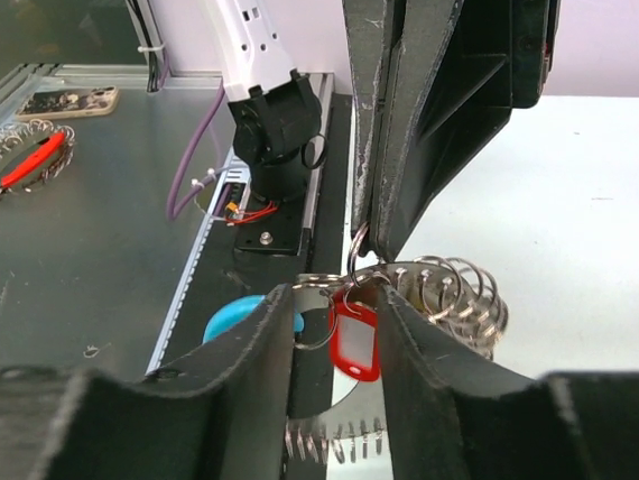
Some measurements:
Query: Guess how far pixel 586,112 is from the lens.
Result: The range from the camera to pixel 586,112 is 647 millimeters.
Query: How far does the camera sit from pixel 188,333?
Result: Pixel 188,333 has a depth from the camera of 417 millimeters.
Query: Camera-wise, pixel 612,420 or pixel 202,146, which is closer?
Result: Of pixel 612,420 and pixel 202,146, the shallower in depth is pixel 612,420.
